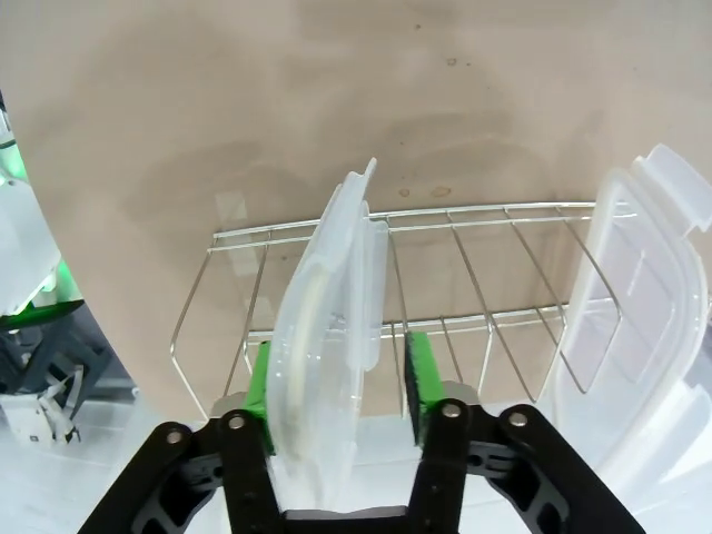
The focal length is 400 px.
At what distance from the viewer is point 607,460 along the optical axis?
0.492 feet

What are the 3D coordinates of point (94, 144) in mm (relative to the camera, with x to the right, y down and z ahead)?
(-166, -82, 209)

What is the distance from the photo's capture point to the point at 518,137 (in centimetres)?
21.6

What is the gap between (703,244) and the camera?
257 mm

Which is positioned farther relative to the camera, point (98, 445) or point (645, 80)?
point (98, 445)

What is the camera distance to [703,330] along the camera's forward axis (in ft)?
0.334

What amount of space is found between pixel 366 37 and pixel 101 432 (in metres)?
2.039

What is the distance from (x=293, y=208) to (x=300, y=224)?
0.011 metres

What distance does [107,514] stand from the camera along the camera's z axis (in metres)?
0.066

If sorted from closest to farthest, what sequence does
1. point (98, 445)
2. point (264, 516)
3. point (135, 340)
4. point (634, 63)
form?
1. point (264, 516)
2. point (634, 63)
3. point (135, 340)
4. point (98, 445)

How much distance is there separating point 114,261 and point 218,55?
168 mm

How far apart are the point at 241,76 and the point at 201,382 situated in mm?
261

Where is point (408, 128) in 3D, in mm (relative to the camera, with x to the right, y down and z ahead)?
(29, -81, 214)

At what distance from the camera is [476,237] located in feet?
0.834

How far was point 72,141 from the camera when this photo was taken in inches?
8.11

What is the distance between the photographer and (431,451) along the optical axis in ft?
0.290

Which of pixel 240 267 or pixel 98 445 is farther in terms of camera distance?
pixel 98 445

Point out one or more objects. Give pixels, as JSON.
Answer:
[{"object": "clear white-rimmed plastic lid", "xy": [323, 333]}, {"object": "wire rack", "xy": [467, 267]}]
